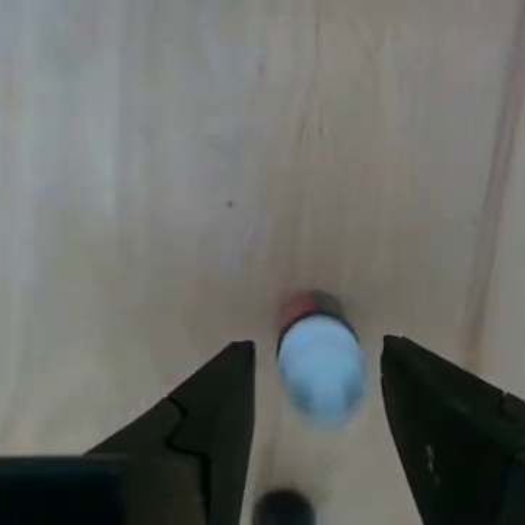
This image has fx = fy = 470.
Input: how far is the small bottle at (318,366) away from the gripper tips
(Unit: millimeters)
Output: Around 12mm, I'd say.
